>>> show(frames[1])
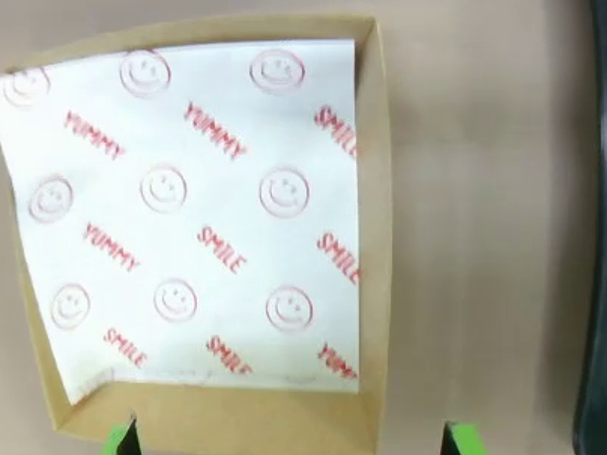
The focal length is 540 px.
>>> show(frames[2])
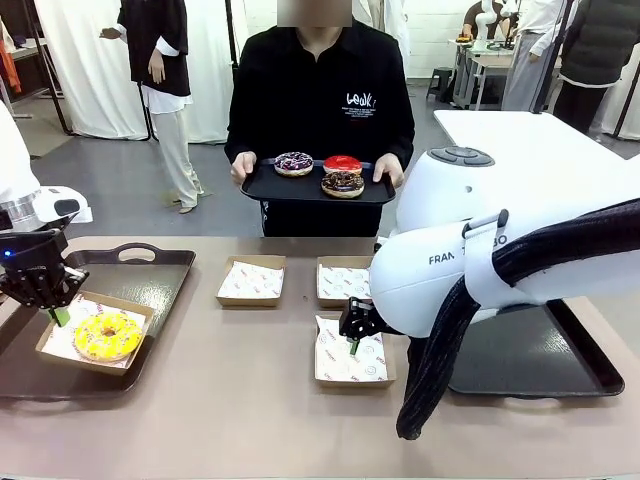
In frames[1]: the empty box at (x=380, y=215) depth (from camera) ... 7.1 inches
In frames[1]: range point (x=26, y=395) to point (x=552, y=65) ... 10.4 inches
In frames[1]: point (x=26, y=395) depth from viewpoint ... 9.0 inches
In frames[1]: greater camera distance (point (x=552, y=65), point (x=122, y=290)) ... point (x=122, y=290)
